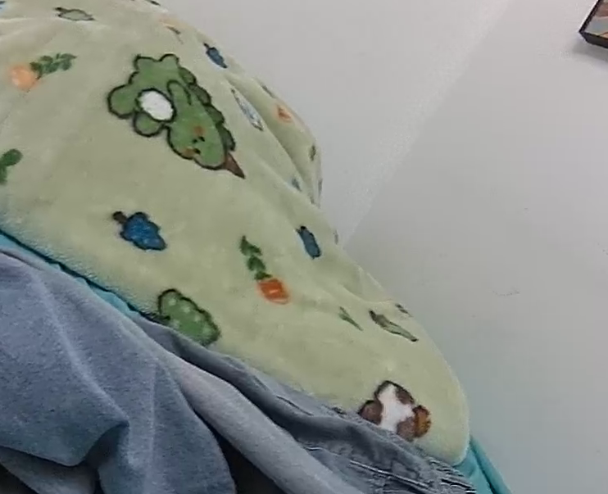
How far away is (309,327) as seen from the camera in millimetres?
650

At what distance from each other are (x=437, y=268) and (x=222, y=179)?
587 millimetres

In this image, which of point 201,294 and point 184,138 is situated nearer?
point 201,294

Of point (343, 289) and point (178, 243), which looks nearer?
point (178, 243)

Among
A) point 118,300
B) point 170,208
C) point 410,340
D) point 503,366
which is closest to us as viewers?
point 118,300

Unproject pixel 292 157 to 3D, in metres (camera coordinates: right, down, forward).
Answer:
(-0.017, -0.163, 1.104)

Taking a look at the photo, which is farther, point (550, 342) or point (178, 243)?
point (550, 342)

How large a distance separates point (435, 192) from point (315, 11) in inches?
17.34

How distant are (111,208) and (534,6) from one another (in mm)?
1083

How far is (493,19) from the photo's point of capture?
51.59 inches

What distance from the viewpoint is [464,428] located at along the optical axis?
0.707m

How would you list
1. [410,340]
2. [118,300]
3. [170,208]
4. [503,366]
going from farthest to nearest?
[503,366], [410,340], [170,208], [118,300]

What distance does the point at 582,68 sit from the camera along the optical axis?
1050mm

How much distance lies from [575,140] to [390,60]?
44.8 cm

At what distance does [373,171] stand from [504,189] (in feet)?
1.165

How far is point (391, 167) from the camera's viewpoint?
138.7 centimetres

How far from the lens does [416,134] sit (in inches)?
54.01

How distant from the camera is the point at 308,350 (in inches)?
24.70

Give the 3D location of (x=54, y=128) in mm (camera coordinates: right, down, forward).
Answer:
(-243, -129, 574)

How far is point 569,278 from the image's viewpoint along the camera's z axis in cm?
89.9

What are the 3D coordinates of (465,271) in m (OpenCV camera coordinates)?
(0.295, 0.036, 1.090)

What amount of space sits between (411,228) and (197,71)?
2.100 ft

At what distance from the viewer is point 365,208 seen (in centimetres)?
141.0
